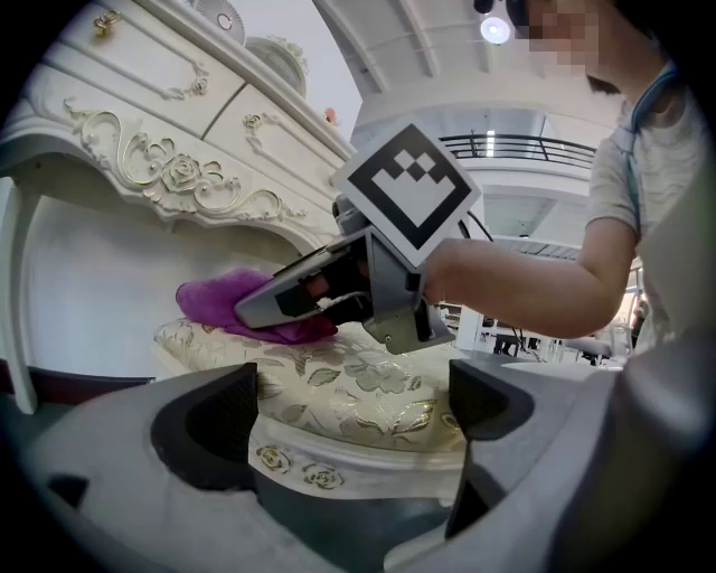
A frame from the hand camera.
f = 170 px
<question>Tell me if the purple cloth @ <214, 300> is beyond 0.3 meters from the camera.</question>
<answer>No</answer>
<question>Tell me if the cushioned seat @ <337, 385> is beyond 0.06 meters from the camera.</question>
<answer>Yes</answer>
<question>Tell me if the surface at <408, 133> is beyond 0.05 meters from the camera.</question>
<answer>Yes</answer>
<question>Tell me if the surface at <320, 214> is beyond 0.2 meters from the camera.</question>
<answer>Yes</answer>
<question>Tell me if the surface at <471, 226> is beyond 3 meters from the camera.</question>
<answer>No</answer>
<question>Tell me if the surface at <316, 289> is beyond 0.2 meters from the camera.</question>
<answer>No</answer>
